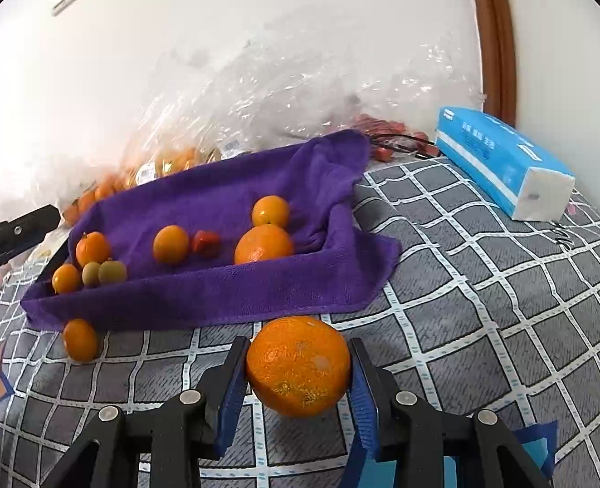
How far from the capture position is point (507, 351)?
10.0 cm

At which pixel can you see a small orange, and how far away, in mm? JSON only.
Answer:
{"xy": [80, 339], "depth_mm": 150}

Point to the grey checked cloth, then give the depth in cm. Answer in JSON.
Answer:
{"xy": [497, 310], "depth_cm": 13.0}

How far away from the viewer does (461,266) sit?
164 mm

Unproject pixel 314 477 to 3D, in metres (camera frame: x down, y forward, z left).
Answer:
(0.098, 0.088, -0.006)

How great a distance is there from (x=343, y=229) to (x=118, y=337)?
0.18m

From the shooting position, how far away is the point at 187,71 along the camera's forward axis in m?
0.34

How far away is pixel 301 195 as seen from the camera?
0.874 feet

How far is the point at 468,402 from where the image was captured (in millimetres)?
98

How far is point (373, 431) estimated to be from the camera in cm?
6.0

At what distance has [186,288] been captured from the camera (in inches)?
6.26

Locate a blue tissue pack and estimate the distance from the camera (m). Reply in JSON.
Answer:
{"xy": [504, 162], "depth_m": 0.187}

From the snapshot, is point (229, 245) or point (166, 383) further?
point (229, 245)

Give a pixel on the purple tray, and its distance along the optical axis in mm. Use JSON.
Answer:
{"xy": [221, 292], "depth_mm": 159}

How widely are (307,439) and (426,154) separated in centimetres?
32.7

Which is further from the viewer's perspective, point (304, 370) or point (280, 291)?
point (280, 291)

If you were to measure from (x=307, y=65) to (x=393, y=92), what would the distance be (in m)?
0.16

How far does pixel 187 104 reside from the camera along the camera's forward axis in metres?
0.39

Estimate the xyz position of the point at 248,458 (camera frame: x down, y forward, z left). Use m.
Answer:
(0.097, 0.098, 0.024)

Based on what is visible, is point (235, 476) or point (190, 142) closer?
point (235, 476)

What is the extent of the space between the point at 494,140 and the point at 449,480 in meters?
0.26
